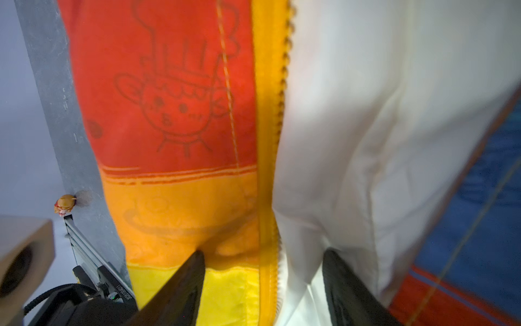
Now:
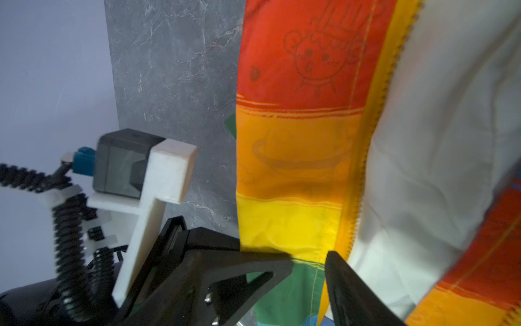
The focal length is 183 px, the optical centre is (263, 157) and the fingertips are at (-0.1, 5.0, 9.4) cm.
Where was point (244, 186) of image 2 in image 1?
[135, 256]
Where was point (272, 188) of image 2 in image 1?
[169, 256]
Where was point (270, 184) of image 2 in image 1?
[165, 252]
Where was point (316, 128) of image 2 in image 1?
[200, 191]
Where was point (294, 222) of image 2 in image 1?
[207, 294]
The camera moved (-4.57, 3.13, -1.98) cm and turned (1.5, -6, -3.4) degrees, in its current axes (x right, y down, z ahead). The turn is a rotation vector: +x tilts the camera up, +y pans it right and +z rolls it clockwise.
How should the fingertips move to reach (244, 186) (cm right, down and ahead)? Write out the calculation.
Match in image 1: (135, 256)
Lens distortion: small
Corrected for the turn = (135, 256) rotated by (-1.5, 6, 3.4) degrees = (155, 249)
Disparity in x = 155 - 244 = -89 px
Pixels from centre = 155 - 263 = -108 px
Depth = (focal length * move right - pixels from centre * move ahead) / disparity = (183 * (-4.57) - (-108) * (-1.98)) / (-89) = (-836.31 - 213.84) / (-89) = -1050.15 / (-89) = 11.8 cm
Right of the camera = (x - centre x) * depth / focal length = (244 - 263) * 11.8 / 183 = -1.2 cm
Down from the camera = (y - centre y) * depth / focal length = (186 - 157) * 11.8 / 183 = 1.9 cm
Offset = (right, down, depth) - fingertips = (-1.2, 1.9, 11.8) - (-0.1, 5.0, 9.4) = (-1.1, -3.1, 2.4) cm
Between the fingers? no
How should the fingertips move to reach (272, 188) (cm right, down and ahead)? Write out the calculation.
Match in image 1: (169, 256)
Lens distortion: small
Corrected for the turn = (169, 256) rotated by (-1.5, 6, 3.4) degrees = (185, 252)
Disparity in x = 185 - 272 = -87 px
Pixels from centre = 185 - 263 = -78 px
Depth = (focal length * move right - pixels from centre * move ahead) / disparity = (183 * (-4.57) - (-78) * (-1.98)) / (-87) = (-836.31 - 154.44) / (-87) = -990.75 / (-87) = 11.4 cm
Right of the camera = (x - centre x) * depth / focal length = (272 - 263) * 11.4 / 183 = 0.6 cm
Down from the camera = (y - centre y) * depth / focal length = (188 - 157) * 11.4 / 183 = 1.9 cm
Offset = (right, down, depth) - fingertips = (0.6, 1.9, 11.4) - (-0.1, 5.0, 9.4) = (0.7, -3.1, 2.0) cm
Between the fingers? no
